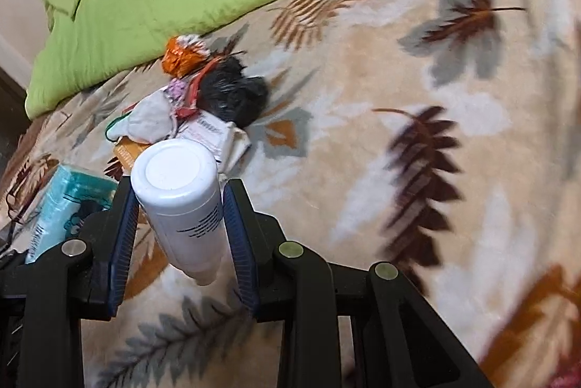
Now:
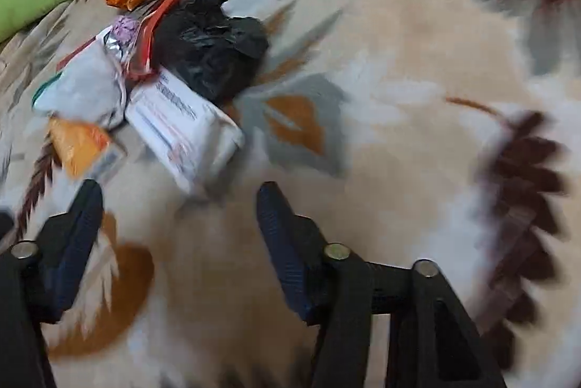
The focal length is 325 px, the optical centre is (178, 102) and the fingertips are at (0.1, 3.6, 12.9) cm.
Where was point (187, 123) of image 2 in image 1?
[216, 138]
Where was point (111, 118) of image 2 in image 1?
[165, 140]
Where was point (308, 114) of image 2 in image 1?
[290, 129]
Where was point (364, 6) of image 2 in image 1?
[327, 65]
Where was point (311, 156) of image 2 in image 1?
[289, 150]
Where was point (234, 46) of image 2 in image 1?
[244, 86]
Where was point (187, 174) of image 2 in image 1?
[213, 169]
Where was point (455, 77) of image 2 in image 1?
[380, 97]
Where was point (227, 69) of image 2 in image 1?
[241, 100]
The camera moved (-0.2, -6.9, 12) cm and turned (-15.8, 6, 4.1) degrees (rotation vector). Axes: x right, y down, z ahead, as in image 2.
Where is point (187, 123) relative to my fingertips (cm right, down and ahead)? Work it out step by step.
Same point in image 1: (216, 138)
Lens distortion: small
With the camera's turn undone = (216, 138) rotated by (15.8, -6, -4.1) degrees = (181, 46)
Parallax in y = 46 - 123 = -77 px
Pixels from centre = 46 - 102 = -56 px
Depth = (focal length * move down - pixels from centre * move ahead) / parallax = (325 * (-6.9) - (-56) * 12) / (-77) = (-2242.5 - (-672)) / (-77) = -1570.5 / (-77) = 20.4 cm
Right of the camera = (x - centre x) * depth / focal length = (187 - 178) * 20.4 / 325 = 0.6 cm
Down from the camera = (y - centre y) * depth / focal length = (123 - 102) * 20.4 / 325 = 1.3 cm
Offset = (right, down, depth) - fingertips = (0.6, 1.3, 20.4) - (0.1, 3.6, 12.9) = (0.5, -2.3, 7.5) cm
Between the fingers? no
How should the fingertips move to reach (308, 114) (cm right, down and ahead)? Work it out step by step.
Same point in image 1: (290, 129)
Lens distortion: small
With the camera's turn undone = (290, 129) rotated by (15.8, -6, -4.1) degrees = (253, 32)
Parallax in y = 32 - 114 = -82 px
Pixels from centre = 32 - 102 = -70 px
Depth = (focal length * move down - pixels from centre * move ahead) / parallax = (325 * (-6.9) - (-70) * 12) / (-82) = (-2242.5 - (-840)) / (-82) = -1402.5 / (-82) = 17.1 cm
Right of the camera ~ 7.3 cm
Down from the camera ~ 0.7 cm
Offset = (right, down, depth) - fingertips = (7.3, 0.7, 17.1) - (0.1, 3.6, 12.9) = (7.2, -2.9, 4.2) cm
Between the fingers? no
